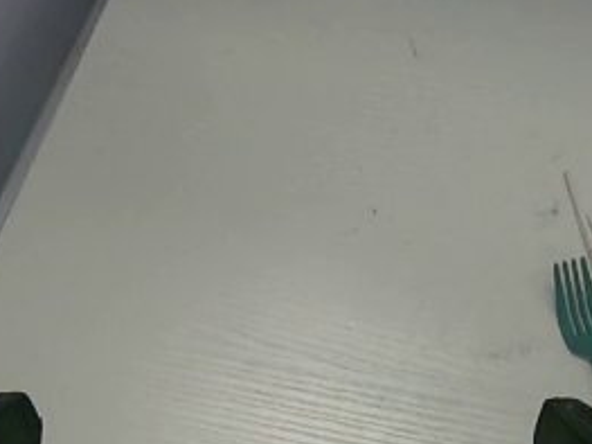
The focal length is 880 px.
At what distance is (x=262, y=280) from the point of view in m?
0.454

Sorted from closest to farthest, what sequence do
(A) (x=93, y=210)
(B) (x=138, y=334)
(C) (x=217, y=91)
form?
(B) (x=138, y=334) → (A) (x=93, y=210) → (C) (x=217, y=91)

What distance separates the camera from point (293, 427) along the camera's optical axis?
0.412 meters

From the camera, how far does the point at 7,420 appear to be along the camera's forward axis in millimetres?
136

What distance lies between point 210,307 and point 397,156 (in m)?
0.133

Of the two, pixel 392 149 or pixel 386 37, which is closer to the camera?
pixel 392 149

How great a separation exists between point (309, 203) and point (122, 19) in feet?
0.590

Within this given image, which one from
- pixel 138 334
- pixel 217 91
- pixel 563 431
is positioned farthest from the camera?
pixel 217 91

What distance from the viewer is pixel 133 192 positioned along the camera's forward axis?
0.488 metres

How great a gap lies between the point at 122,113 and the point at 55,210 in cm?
7.1

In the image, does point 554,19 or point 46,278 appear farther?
point 554,19

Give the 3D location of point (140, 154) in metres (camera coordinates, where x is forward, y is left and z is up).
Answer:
(0.502, 0.087, 0.037)

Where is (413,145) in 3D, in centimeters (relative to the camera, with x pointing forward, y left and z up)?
(49.3, -6.5, 4.1)

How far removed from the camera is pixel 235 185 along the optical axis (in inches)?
19.15

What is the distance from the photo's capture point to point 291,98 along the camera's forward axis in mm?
516

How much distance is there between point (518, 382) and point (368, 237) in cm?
10.8

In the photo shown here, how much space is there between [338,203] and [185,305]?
98 mm

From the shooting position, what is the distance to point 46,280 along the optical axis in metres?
0.463

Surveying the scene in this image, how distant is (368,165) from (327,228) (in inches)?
1.79

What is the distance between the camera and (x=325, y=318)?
441mm

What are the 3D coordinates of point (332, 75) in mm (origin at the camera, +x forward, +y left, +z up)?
(523, -21, 84)

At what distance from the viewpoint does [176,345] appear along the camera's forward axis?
17.23 inches

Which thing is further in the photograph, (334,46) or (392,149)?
(334,46)
